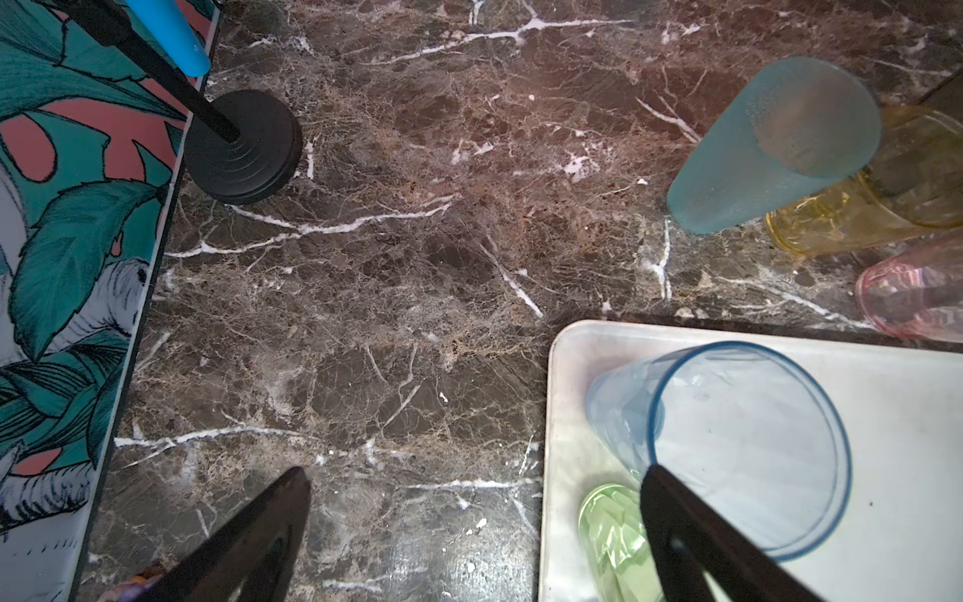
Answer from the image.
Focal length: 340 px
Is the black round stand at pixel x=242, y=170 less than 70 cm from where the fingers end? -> Yes
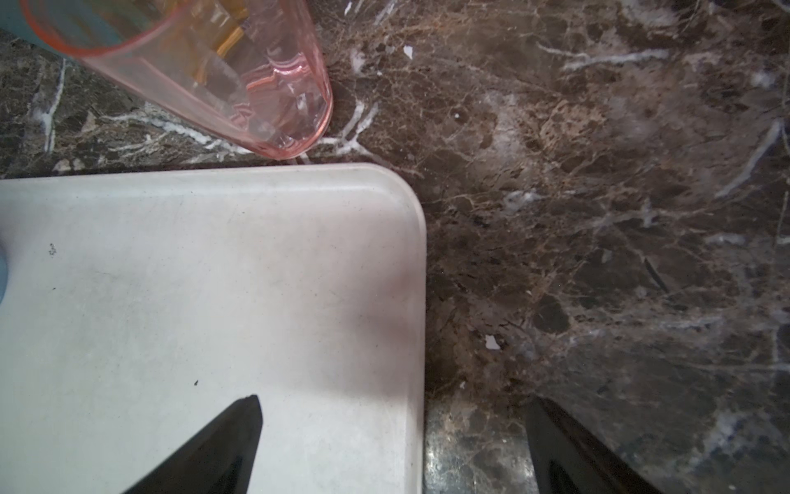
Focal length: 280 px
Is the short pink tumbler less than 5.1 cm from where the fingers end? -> No
